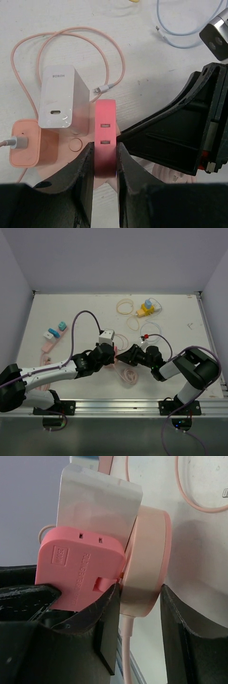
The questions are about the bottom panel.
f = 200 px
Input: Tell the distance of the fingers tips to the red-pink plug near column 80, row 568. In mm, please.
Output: 47 mm
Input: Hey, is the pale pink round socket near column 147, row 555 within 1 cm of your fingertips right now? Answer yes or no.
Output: no
